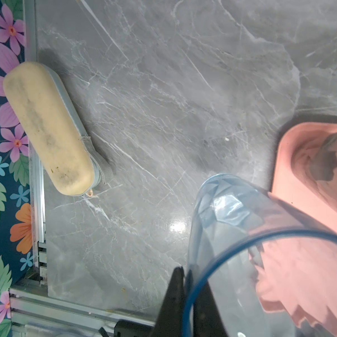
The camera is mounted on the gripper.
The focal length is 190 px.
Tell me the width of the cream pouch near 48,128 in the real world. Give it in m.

Maybe 0.073 m.

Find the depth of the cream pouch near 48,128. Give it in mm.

The depth is 254 mm.

